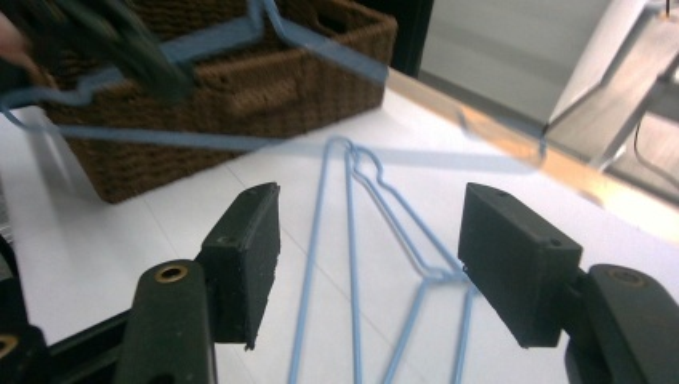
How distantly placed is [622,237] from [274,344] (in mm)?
352

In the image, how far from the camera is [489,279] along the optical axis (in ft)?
0.291

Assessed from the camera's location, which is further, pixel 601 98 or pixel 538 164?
pixel 601 98

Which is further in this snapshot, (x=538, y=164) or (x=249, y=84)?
(x=538, y=164)

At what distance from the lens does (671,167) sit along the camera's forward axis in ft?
4.862

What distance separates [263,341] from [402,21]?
1.818 meters

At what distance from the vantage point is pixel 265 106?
0.385 m

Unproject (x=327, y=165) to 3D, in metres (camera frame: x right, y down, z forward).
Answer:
(-0.013, -0.030, 0.408)

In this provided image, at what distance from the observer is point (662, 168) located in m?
1.496

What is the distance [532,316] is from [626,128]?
1.743 metres

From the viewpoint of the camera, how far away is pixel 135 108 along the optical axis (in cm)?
30.1

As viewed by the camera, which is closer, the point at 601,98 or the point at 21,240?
the point at 21,240

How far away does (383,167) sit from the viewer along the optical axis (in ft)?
1.346

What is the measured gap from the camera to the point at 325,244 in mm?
324

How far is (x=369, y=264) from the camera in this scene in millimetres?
309

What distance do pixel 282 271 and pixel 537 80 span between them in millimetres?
1620

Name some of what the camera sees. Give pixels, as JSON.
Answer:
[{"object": "raised hanger", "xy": [234, 36]}]

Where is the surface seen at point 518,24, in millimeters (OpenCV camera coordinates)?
(759, -706, 1463)
